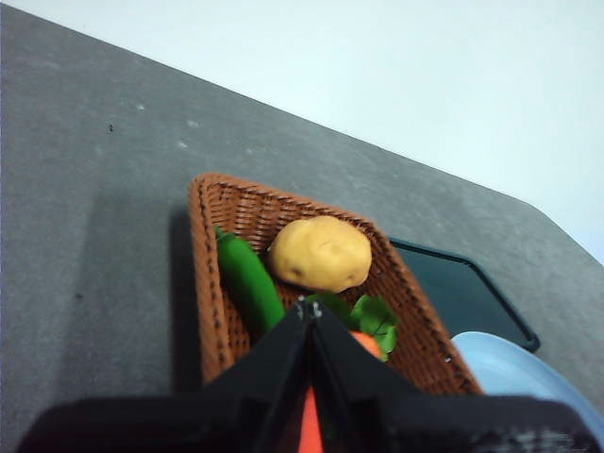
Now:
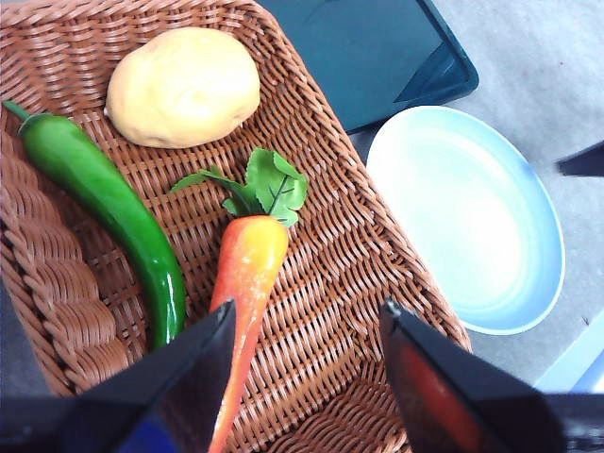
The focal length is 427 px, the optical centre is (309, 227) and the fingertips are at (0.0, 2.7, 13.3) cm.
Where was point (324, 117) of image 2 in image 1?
[415, 293]
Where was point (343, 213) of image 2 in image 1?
[427, 368]
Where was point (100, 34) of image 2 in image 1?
[278, 211]
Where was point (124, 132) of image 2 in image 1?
[276, 264]
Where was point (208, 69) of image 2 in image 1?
[344, 237]
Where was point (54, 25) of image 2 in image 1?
[258, 196]
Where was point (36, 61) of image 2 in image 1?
[237, 213]
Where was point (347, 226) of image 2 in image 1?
[430, 378]
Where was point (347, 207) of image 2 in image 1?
[431, 361]
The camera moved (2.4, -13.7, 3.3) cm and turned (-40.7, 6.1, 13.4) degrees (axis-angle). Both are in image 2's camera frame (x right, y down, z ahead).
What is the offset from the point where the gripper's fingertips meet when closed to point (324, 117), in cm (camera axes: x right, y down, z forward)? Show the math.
Match in image 1: (415, 293)
Lens distortion: small
Without the rotation = (415, 293) rotated by (40.7, -6.1, -13.4) degrees = (355, -62)
Parallax in y = -62 − 117 = -179 px
Pixels from centre = -62 − 227 = -289 px
Depth = (focal length × move down − pixels from centre × move ahead) / parallax = (427 × (-13.7) − (-289) × 3.3) / (-179) = (-5849.9 − (-953.7)) / (-179) = -4896.2 / (-179) = 27.4 cm
Right of the camera = (x − centre x) × depth / focal length = (324 − 309) × 27.4 / 427 = 1.0 cm
Down from the camera = (y − centre y) × depth / focal length = (117 − 227) × 27.4 / 427 = -7.1 cm
From the fingertips = (right, down, depth) − fingertips = (1.0, -7.1, 27.4) − (0.0, 2.7, 13.3) = (1.0, -9.8, 14.1) cm
If I closed now, would that point be between the fingertips? no
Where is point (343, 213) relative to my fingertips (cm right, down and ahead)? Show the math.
Match in image 1: (427, 368)
Lens distortion: small
Without the rotation = (427, 368) rotated by (40.7, -6.1, -13.4) degrees = (375, 26)
Parallax in y = 26 − 213 = -187 px
Pixels from centre = 26 − 227 = -201 px
Depth = (focal length × move down − pixels from centre × move ahead) / parallax = (427 × (-13.7) − (-201) × 3.3) / (-187) = (-5849.9 − (-663.3)) / (-187) = -5186.6 / (-187) = 27.7 cm
Right of the camera = (x − centre x) × depth / focal length = (343 − 309) × 27.7 / 427 = 2.2 cm
Down from the camera = (y − centre y) × depth / focal length = (213 − 227) × 27.7 / 427 = -0.9 cm
From the fingertips = (right, down, depth) − fingertips = (2.2, -0.9, 27.7) − (0.0, 2.7, 13.3) = (2.2, -3.6, 14.4) cm
If I closed now, would that point be between the fingertips? no
